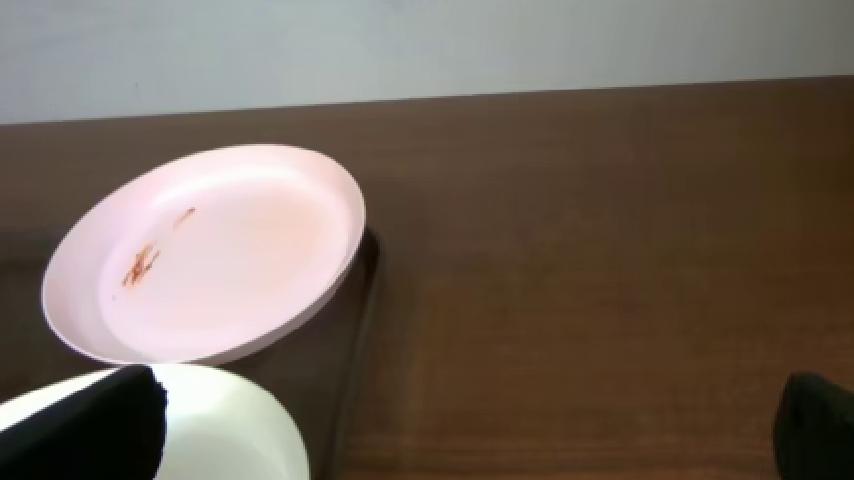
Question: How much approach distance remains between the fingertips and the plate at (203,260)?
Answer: About 10.5 in

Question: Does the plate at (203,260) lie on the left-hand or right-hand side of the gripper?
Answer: Left

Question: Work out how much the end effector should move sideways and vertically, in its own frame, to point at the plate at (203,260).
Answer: Left: 6.6 in and down: 5.8 in

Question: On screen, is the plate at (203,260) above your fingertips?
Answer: Yes

